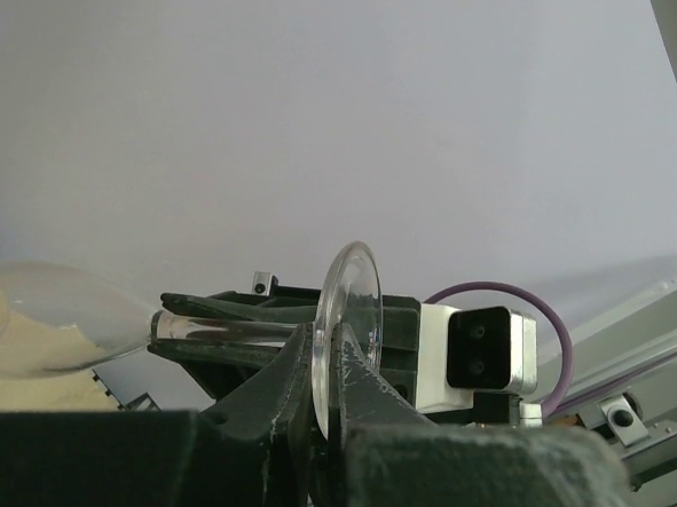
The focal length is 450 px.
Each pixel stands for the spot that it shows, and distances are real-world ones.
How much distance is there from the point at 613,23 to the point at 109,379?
0.89 m

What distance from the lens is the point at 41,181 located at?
639mm

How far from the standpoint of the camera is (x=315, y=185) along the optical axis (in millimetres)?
627

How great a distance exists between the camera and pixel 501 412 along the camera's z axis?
213 millimetres

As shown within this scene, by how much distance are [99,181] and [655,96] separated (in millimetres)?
769

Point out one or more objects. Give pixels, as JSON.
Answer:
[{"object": "bowl", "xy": [47, 324]}]

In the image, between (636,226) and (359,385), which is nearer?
(359,385)

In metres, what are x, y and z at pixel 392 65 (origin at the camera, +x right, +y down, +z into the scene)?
(0.070, -0.243, 0.575)

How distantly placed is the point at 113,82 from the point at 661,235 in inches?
31.46

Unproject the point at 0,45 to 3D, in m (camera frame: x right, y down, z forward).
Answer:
(-0.441, -0.272, 0.591)

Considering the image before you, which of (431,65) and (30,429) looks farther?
(431,65)

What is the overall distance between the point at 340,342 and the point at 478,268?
574mm

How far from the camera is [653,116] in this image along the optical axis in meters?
0.58

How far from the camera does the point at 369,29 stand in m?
0.56

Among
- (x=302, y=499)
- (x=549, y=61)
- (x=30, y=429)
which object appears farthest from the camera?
(x=549, y=61)

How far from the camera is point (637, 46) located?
0.56m

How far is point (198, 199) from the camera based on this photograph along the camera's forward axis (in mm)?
634

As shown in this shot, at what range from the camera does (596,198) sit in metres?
0.62
